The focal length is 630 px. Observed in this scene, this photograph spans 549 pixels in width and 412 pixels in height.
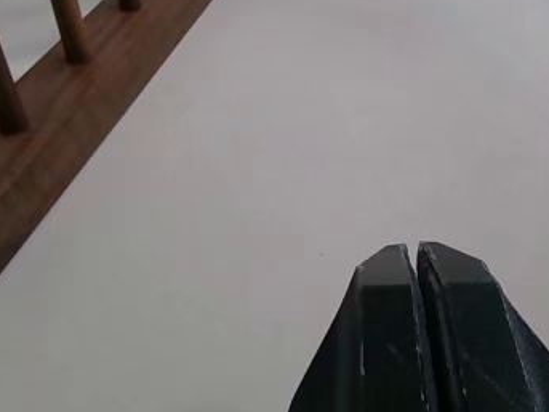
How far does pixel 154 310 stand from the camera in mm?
168

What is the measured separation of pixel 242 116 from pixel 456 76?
0.279ft

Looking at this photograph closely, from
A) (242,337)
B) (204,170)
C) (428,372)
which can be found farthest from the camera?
(204,170)

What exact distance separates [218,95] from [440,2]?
119 millimetres

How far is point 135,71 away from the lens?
0.744 ft

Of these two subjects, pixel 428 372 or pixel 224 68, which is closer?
pixel 428 372

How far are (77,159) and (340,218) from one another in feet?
0.272

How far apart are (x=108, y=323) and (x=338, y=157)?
0.088 m

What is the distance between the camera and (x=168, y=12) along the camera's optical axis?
247mm

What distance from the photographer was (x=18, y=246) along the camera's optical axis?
0.603 ft

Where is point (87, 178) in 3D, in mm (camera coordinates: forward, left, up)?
(205, 57, 8)

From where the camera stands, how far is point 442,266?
0.272 feet

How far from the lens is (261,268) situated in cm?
17.6

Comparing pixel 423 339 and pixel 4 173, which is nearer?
pixel 423 339

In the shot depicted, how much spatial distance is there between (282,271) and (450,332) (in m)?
0.106

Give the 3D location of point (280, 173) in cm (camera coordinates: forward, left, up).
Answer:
(20.3, -0.2, 1.0)

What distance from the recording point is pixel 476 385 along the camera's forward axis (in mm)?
63

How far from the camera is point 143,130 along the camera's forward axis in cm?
22.0

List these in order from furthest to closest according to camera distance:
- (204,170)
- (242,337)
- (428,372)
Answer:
(204,170) → (242,337) → (428,372)

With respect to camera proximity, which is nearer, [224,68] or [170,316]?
[170,316]

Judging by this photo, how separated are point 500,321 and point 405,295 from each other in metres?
0.012

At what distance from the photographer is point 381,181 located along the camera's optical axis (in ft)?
0.652

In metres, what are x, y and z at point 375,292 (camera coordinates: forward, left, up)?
(0.077, -0.013, -0.011)
